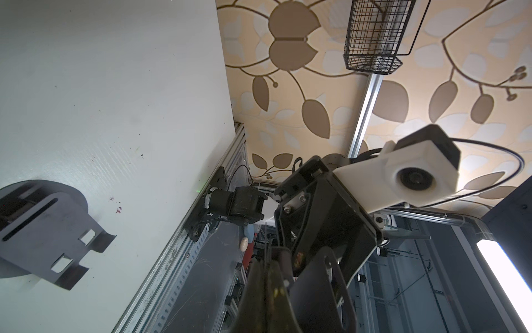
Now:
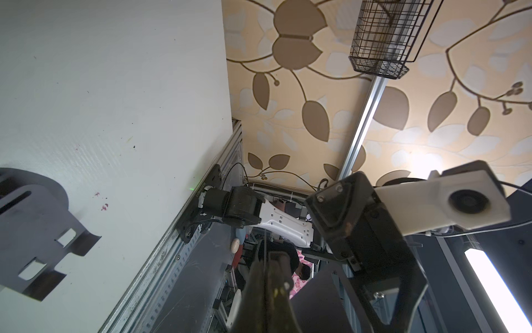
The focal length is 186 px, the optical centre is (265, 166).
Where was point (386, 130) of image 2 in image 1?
[387, 124]
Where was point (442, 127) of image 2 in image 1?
[444, 117]
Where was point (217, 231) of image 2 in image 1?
[225, 230]
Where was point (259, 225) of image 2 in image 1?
[263, 221]
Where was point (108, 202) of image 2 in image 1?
[121, 206]
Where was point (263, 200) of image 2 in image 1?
[266, 197]
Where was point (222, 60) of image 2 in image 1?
[220, 66]
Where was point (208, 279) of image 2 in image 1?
[219, 276]
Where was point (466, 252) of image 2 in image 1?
[478, 243]
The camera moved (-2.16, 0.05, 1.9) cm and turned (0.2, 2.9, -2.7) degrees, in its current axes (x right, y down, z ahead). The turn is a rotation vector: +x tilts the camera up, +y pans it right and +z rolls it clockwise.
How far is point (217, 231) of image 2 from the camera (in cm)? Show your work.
Match in image 1: (225, 230)
Lens distortion: small
Without the rotation = (225, 230) rotated by (-0.2, -2.9, 2.7) degrees = (212, 229)
Disparity in x = 212 - 217 = -5 px, too small to triangulate
Depth by eye ≈ 62.5 cm
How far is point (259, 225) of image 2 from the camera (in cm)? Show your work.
Match in image 1: (263, 221)
Lens distortion: small
Without the rotation = (263, 221) rotated by (-0.2, -2.9, 2.7) degrees = (251, 221)
Disparity in x = 251 - 259 = -8 px, too small to triangulate
Depth by eye ≈ 44.7 cm
